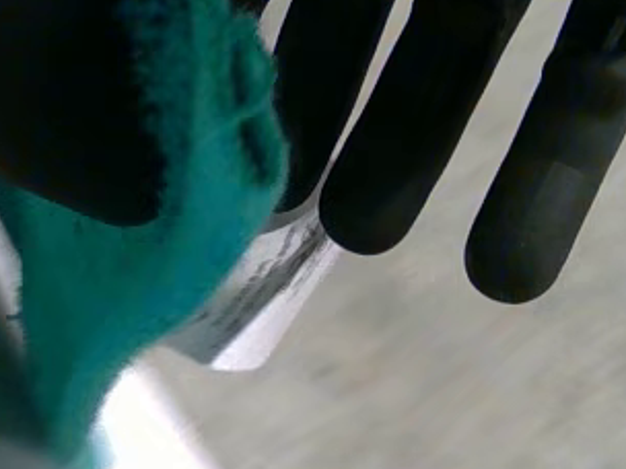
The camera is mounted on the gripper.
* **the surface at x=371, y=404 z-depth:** 546 millimeters
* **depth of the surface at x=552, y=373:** 535 millimeters
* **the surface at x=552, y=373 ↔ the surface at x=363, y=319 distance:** 128 millimeters
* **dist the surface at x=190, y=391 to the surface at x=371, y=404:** 125 millimeters
